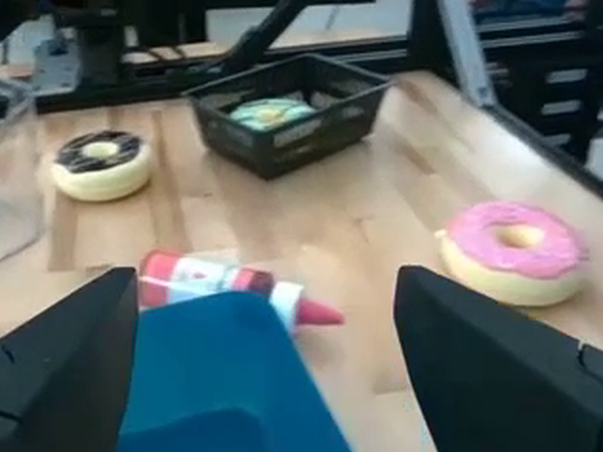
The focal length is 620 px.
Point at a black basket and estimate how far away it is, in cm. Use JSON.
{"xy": [315, 81], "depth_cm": 61.3}
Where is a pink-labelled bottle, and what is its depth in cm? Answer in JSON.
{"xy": [180, 277], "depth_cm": 35.7}
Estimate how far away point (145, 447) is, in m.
0.296
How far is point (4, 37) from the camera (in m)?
0.383
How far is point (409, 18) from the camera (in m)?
0.683
